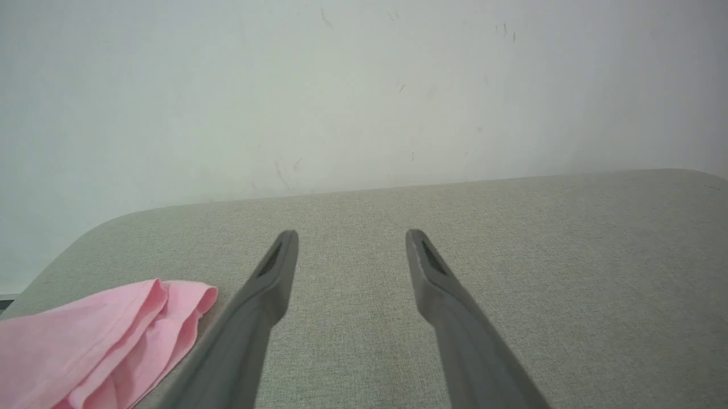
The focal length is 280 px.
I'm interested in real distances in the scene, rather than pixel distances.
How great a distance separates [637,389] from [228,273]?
0.354m

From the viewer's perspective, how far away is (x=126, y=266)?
318mm

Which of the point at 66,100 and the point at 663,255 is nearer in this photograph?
the point at 663,255

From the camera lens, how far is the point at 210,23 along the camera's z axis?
41.0 centimetres

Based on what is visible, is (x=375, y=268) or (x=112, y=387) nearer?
(x=112, y=387)

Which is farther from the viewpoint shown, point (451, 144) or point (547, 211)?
point (451, 144)

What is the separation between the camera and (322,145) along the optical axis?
1.759 feet

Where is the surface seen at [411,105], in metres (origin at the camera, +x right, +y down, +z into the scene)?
(0.088, -0.163, 0.503)

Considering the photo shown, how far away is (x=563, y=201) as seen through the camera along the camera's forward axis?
377mm

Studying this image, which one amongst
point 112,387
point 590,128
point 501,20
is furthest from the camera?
point 590,128

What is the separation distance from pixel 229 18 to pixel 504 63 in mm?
444

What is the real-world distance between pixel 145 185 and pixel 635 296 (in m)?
0.760

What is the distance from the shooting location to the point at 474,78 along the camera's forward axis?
1.582 feet

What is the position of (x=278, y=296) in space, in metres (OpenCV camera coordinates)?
(-0.024, 0.029, 0.080)

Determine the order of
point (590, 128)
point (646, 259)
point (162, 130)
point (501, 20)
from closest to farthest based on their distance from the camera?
point (646, 259)
point (501, 20)
point (162, 130)
point (590, 128)

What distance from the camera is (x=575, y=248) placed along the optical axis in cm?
29.5

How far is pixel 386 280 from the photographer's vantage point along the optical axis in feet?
0.886

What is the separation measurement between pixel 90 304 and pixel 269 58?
1.273 feet

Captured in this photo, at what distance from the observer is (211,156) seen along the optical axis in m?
0.534

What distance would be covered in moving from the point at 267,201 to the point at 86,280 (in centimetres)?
22.7

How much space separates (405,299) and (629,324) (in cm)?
18.4

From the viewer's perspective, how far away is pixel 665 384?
18.1cm

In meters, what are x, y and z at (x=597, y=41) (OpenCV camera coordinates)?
(0.400, -0.264, 0.457)
